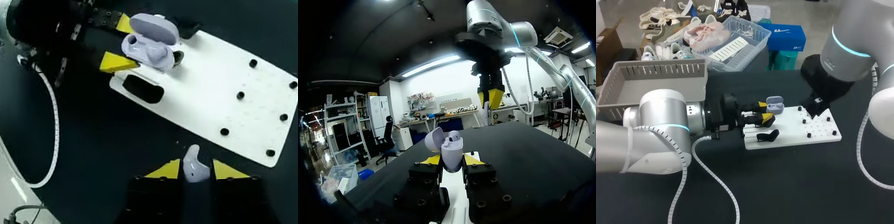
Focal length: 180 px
Q: How much distance separates the camera from the white board @ <210, 93>? Round it.
A: Approx. 0.26 m.
Q: Find out if point <213, 52> is farther than 0.5 m from the camera
Reply YES or NO.
A: NO.
Q: Measure how far point <213, 52> and the white board @ <210, 93> are from each other. Round it.
A: Approx. 0.07 m.
Q: Depth reading at point <104, 209>? Round it.
A: Approx. 0.28 m.
Q: Between point <43, 99> and point <194, 214>, which is at greater depth?
A: Point <43, 99>.
